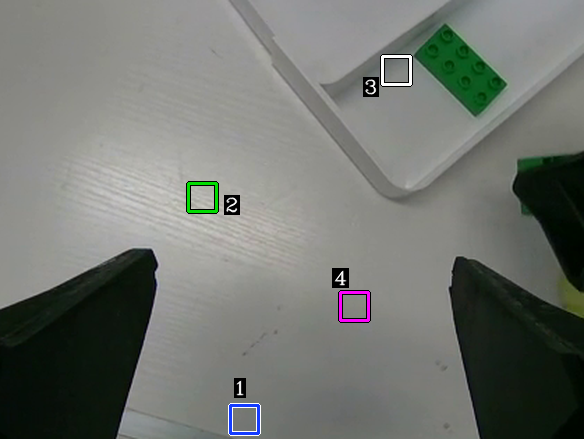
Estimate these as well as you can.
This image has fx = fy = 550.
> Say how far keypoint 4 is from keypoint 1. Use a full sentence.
Measured in 3D, the distance from keypoint 4 to keypoint 1 is 104 mm.
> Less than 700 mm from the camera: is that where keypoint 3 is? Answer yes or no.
yes
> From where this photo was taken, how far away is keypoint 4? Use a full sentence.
The estimated depth of keypoint 4 from the camera is 373 mm.
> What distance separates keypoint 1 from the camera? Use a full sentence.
The camera is separated from keypoint 1 by 364 mm.
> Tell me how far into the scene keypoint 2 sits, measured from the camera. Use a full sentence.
Keypoint 2 is at a depth of 374 mm.
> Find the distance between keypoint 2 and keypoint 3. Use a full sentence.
The distance separating keypoint 2 and keypoint 3 is roughly 164 mm.
